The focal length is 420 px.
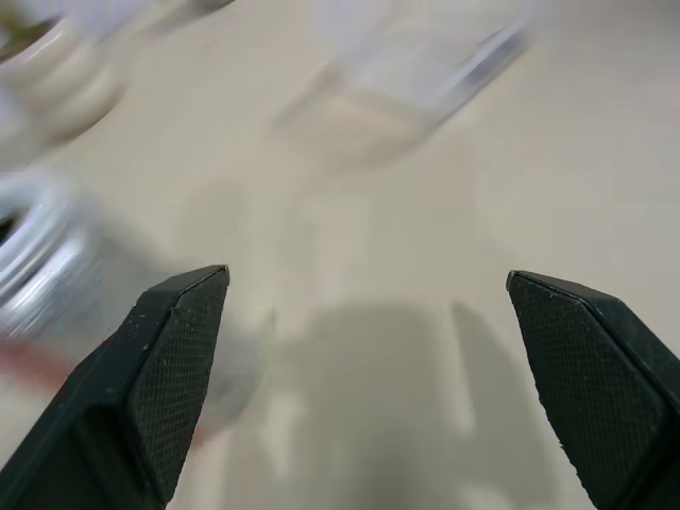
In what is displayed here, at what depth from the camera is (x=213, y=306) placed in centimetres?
9.3

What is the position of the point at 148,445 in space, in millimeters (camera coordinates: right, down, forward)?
(-29, 28, 62)

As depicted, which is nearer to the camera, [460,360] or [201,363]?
[201,363]

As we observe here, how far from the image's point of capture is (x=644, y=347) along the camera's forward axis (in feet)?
0.211

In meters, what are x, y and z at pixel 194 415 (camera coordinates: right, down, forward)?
(-0.027, 0.030, 0.079)

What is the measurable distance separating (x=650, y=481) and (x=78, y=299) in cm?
12.2

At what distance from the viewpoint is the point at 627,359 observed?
64mm

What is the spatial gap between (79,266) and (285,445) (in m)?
0.110

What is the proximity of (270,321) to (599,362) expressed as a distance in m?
0.165

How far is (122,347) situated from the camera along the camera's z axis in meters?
0.064

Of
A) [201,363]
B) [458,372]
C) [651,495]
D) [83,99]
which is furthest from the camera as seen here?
[83,99]

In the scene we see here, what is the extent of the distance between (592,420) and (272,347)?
153 mm

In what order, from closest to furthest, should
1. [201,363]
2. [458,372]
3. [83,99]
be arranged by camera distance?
[201,363]
[458,372]
[83,99]

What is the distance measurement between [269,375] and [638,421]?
0.158 metres

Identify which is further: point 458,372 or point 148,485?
point 458,372

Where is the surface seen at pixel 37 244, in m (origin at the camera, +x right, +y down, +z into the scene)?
(-0.073, -0.003, 0.101)

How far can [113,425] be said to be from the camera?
0.058 meters

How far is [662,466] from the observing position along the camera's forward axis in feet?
0.191

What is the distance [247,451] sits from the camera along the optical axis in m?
0.176

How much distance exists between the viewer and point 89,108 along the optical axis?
0.431m

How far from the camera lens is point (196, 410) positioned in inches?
3.14

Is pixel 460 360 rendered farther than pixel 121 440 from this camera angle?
Yes
